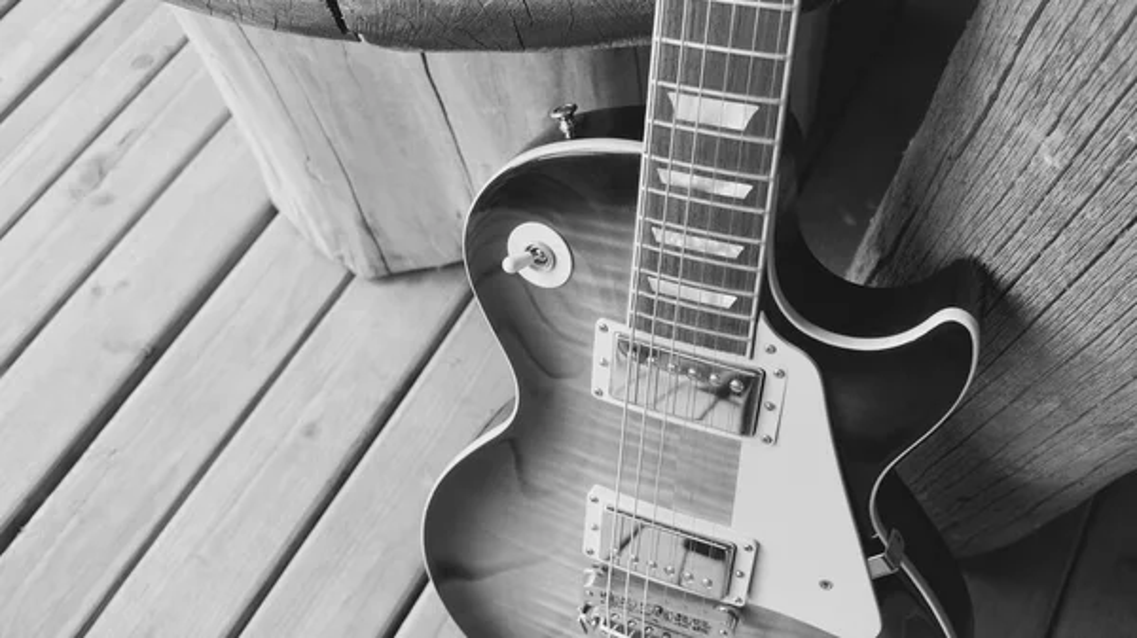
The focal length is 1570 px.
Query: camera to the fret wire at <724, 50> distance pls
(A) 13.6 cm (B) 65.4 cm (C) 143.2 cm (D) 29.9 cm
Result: (B)
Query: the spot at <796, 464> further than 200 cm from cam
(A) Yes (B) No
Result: (B)
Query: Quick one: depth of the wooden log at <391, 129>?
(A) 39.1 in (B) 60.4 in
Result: (A)
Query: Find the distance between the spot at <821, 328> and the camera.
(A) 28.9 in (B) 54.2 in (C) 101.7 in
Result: (A)
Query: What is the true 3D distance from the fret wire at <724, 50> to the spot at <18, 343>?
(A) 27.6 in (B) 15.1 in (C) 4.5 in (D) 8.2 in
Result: (A)
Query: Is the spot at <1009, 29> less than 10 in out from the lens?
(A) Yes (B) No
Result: (B)
